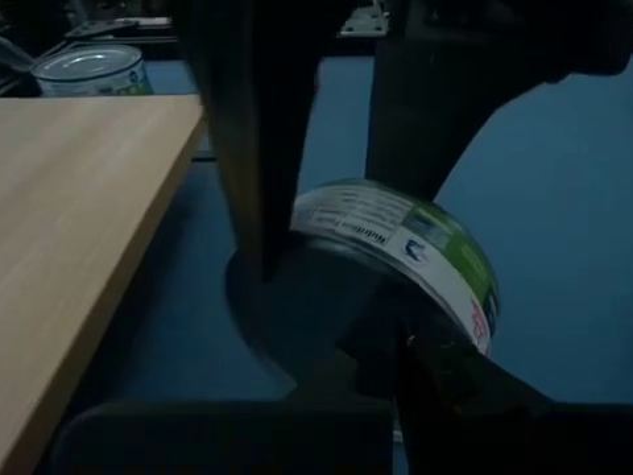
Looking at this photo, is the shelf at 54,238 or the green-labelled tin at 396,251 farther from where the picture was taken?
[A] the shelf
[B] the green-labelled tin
[A]
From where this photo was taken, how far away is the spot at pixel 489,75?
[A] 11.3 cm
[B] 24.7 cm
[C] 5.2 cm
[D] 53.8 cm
[A]
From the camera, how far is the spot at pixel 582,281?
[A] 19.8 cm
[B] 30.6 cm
[A]
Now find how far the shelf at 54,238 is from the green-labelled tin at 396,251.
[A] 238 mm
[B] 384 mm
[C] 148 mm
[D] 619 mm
[C]
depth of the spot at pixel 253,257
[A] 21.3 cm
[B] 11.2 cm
[B]
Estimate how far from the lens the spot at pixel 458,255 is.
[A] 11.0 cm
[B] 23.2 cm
[A]
